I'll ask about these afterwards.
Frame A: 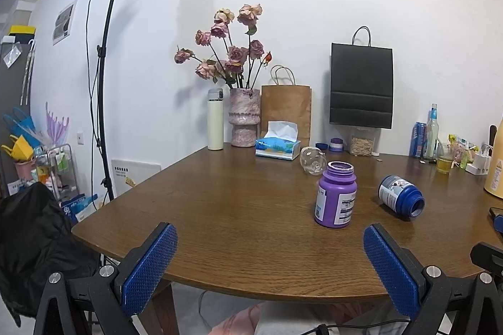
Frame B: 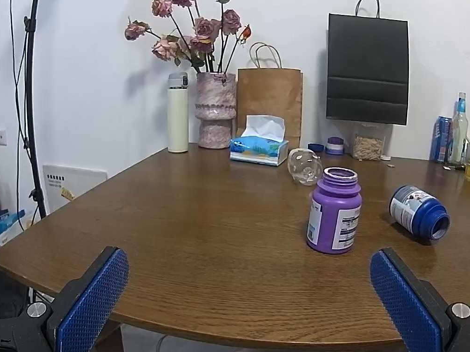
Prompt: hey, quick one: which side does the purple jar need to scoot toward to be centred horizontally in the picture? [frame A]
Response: left

